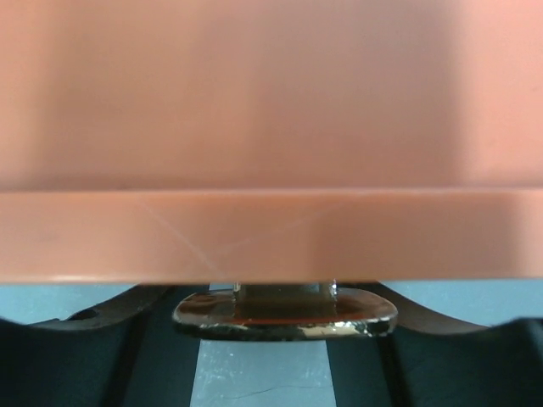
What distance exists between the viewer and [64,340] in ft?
0.14

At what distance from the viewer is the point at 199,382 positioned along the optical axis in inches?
6.62

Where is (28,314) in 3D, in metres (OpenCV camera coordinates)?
(-0.125, 0.056, 0.169)

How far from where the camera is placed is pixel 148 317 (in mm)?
74

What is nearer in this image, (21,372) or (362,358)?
(21,372)

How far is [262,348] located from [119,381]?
11.9 cm

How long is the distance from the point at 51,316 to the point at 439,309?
20.3cm

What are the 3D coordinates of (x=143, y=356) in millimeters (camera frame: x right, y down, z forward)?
(-27, 32, 70)

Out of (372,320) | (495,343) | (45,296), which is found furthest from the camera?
(45,296)

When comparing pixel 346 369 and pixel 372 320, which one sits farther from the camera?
pixel 346 369

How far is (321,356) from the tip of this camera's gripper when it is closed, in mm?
68

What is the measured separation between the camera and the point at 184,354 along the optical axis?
10.4 cm

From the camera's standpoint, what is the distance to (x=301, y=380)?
0.17 meters

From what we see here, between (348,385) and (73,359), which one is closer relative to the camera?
(73,359)

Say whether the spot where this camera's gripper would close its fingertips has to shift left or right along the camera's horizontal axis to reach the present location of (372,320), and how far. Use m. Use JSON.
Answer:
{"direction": "right", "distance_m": 0.024}

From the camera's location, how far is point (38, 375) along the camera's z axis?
0.142 feet

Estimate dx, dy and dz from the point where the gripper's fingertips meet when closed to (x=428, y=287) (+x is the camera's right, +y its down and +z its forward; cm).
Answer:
(8.7, 2.3, 2.6)

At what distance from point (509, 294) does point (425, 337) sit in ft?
0.54

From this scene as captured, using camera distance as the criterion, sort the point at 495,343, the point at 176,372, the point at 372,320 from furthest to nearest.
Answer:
the point at 176,372, the point at 372,320, the point at 495,343

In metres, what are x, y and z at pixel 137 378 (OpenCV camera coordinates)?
(-0.027, 0.035, 0.068)

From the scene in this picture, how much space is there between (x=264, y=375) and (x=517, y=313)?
0.14 m

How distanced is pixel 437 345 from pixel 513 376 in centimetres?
1.0

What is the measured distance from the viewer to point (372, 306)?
72 millimetres

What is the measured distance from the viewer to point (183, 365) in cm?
10.4

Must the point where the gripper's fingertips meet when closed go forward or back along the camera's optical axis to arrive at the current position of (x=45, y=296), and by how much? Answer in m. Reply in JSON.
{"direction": "forward", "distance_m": 0.021}

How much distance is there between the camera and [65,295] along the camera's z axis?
170mm
